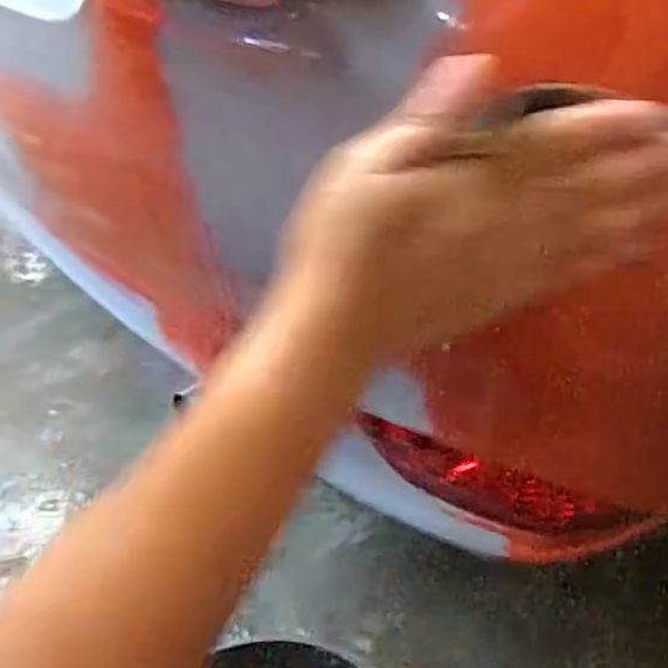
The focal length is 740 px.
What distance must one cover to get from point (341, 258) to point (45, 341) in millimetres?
983

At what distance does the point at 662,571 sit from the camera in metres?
0.822

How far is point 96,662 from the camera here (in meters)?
0.326

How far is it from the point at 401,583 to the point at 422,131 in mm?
679

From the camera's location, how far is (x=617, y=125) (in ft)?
0.912

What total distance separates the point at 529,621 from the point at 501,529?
37.3cm

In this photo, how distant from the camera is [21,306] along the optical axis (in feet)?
4.173

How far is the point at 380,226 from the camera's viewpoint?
0.305 metres

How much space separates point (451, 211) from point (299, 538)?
0.696m

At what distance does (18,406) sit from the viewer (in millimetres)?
1099

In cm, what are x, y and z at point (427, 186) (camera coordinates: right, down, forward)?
(4.0, -5.9, 29.3)

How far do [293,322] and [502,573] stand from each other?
2.080ft

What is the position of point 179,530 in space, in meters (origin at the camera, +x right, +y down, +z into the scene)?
(-0.062, 0.086, 0.340)

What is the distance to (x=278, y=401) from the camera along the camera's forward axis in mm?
338

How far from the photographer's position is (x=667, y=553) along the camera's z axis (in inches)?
32.64

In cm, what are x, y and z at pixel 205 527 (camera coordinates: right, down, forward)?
(-5.2, 8.5, 34.0)

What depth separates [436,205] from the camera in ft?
0.971
